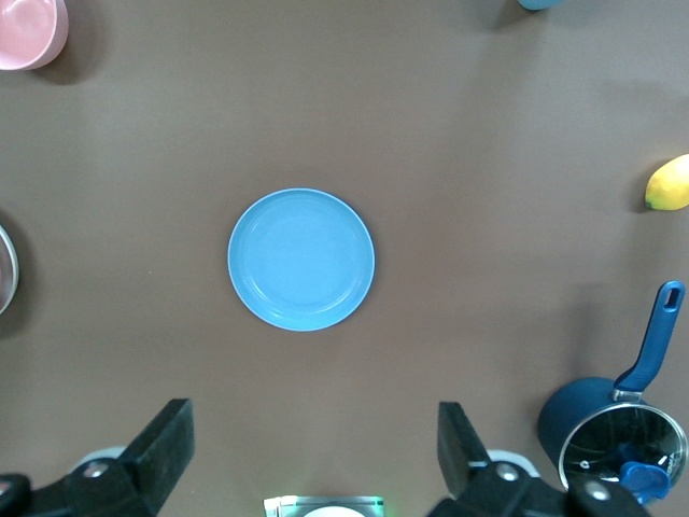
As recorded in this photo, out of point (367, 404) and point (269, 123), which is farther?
point (367, 404)

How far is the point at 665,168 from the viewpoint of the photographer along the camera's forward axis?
52.9 centimetres

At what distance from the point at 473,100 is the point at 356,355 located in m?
0.389

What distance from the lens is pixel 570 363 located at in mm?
619

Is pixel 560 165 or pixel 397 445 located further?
pixel 397 445

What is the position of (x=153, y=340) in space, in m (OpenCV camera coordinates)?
(-0.290, 0.121, 0.621)

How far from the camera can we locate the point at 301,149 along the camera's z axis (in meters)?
0.556

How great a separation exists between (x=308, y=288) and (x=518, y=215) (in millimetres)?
308

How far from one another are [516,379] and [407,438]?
191mm

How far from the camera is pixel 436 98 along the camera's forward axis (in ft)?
1.768

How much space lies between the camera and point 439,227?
1.891ft

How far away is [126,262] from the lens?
0.594 meters

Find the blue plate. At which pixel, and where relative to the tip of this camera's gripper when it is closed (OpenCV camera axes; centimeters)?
(301, 259), offset (-5.2, -6.1, 41.9)

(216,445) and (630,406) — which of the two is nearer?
(630,406)

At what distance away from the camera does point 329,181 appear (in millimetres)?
565

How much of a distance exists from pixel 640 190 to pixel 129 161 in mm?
695

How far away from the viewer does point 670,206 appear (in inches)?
21.26

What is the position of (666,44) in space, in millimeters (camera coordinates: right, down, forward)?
(402, -271, 520)
